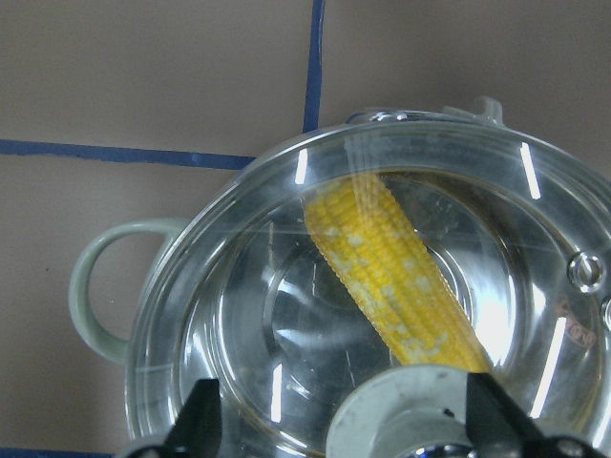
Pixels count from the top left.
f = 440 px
Along the viewing direction, how far away is the spot at (29, 174)? Give it in inches. A rough figure will do.
12 inches
How far is the spot at (222, 408) away from the spot at (43, 121)? Give it in inches. A rough figure will do.
9 inches
How distant is the spot at (29, 174) from the spot at (94, 428)? Give it in inches. A rough figure will do.
8 inches
Estimate the distance between the camera and the spot at (136, 437). Give it in inches. A rough figure will do.
8 inches
So how far is the spot at (99, 281) from the spot at (136, 437)? Give it in inches. A rough figure will do.
6 inches
Need the closer of the spot at (156, 406) and the spot at (99, 281) to the camera.
The spot at (156, 406)
So is the spot at (43, 121) further from the camera than 30 inches, would you say? Answer yes or no.
No
